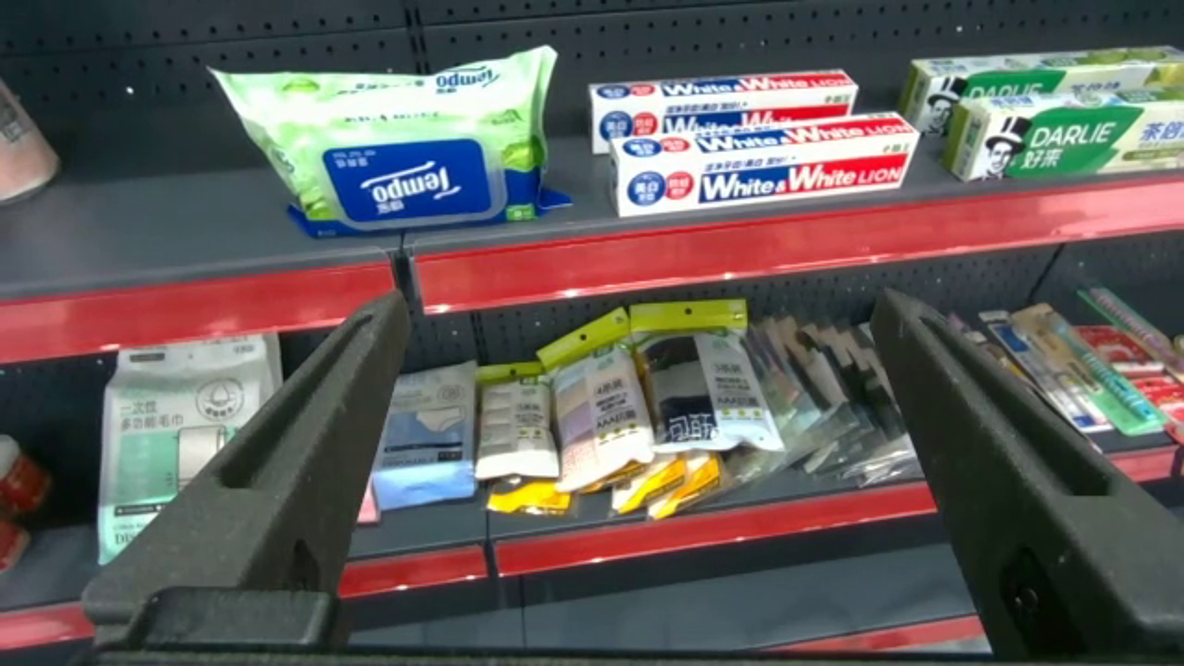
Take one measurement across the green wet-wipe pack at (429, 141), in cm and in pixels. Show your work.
Physical size ≈ 17.0 cm
Endpoints: (263, 153), (544, 134)
Apparent size = √((544 - 263)² + (153 - 134)²) = 282 px
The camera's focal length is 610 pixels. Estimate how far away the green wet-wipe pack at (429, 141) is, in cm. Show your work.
Depth = focal length × physical size / apparent size = 610 × 17.0 / 282 = 36.8 cm
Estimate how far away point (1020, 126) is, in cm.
42.0
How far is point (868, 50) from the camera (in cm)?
63.0
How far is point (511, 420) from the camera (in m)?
0.762
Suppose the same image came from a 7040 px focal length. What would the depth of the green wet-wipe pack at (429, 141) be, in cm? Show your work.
Depth = focal length × physical size / apparent size = 7040 × 17.0 / 282 = 424.4 cm
